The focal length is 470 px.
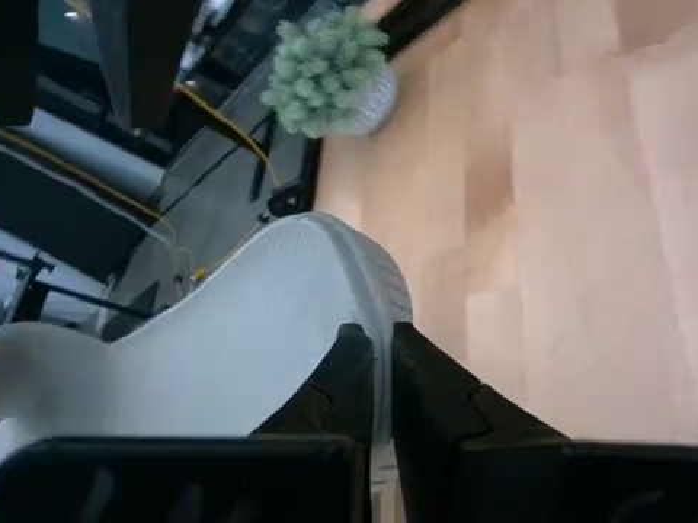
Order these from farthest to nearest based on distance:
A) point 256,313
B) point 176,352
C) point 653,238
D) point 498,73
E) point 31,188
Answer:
point 31,188
point 498,73
point 653,238
point 176,352
point 256,313

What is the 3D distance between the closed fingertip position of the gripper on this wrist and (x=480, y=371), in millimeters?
263

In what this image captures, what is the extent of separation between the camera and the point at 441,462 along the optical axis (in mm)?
65

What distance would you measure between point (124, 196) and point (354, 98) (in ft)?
16.455

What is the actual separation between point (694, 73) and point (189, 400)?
0.364m

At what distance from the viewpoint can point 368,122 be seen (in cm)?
56.7

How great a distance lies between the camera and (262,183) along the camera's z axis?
3.377m

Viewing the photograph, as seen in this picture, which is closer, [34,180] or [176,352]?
[176,352]

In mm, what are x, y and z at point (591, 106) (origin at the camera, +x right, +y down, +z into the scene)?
(186, -119, 366)

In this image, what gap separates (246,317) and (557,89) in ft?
1.174

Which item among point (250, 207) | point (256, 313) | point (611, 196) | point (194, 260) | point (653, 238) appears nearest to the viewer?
point (256, 313)

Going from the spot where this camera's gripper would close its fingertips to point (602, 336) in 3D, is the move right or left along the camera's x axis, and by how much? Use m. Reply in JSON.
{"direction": "right", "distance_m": 0.149}

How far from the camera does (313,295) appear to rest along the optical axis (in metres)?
0.136

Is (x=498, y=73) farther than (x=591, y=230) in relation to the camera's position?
Yes

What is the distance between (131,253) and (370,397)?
5.347m

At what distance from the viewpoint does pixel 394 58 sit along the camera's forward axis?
63.8cm

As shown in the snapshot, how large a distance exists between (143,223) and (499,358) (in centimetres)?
503.6

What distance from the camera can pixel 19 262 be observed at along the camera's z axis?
305.4cm

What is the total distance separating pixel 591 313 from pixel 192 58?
7.947 ft

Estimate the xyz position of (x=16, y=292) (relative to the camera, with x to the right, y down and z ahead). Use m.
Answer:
(-2.128, 0.200, 2.928)

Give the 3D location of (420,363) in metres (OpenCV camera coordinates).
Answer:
(0.013, 0.018, 0.083)

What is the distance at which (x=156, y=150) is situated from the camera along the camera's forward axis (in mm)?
5050

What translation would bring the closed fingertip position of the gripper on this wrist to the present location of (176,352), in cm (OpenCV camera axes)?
(-7.2, 1.4, 6.6)

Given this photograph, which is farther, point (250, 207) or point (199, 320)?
point (250, 207)

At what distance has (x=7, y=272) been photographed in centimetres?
311.9

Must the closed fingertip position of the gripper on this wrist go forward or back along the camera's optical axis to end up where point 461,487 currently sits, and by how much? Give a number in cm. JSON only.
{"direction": "back", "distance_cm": 5.2}

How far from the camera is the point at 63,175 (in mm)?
4386
